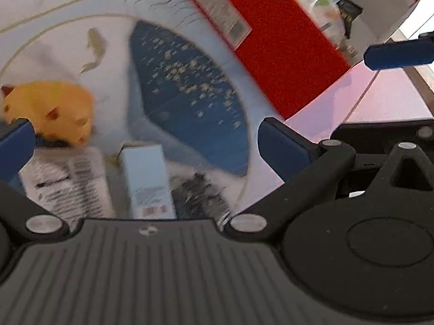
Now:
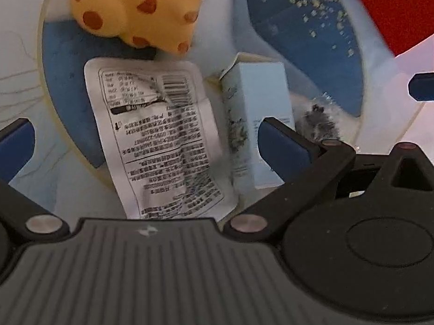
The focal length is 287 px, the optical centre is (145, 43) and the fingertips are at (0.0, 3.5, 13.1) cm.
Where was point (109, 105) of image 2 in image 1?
[34, 181]
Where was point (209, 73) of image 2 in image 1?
[110, 154]
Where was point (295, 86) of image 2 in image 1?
[181, 159]
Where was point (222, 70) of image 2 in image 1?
[119, 150]
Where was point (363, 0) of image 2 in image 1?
[253, 75]
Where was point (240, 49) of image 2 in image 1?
[132, 135]
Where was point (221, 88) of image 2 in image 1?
[118, 165]
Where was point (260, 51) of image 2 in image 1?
[148, 135]
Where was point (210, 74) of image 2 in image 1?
[110, 154]
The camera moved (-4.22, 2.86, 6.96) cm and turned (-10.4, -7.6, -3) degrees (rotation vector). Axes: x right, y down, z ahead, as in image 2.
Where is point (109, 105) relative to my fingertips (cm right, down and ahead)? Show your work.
Same point in image 1: (34, 181)
Lens distortion: too large to triangulate
Depth by eye ≈ 14.0 cm
Right of the camera = (x - centre x) × depth / focal length = (109 - 145) × 14.0 / 287 = -1.8 cm
Down from the camera = (y - centre y) × depth / focal length = (105 - 43) × 14.0 / 287 = 3.0 cm
From the fingertips = (right, down, depth) - fingertips = (-1.8, 3.0, 14.0) - (0.0, 3.5, 13.1) = (-1.8, -0.5, 0.9) cm
Between the fingers? maybe
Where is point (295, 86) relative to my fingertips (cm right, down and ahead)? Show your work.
Same point in image 1: (181, 159)
Lens distortion: too large to triangulate
Depth by eye ≈ 17.0 cm
Right of the camera ≈ 9.9 cm
Down from the camera ≈ 2.9 cm
From the fingertips = (right, down, depth) - fingertips = (9.9, 2.9, 17.0) - (0.0, 3.5, 13.1) = (9.9, -0.6, 3.9) cm
Between the fingers? no
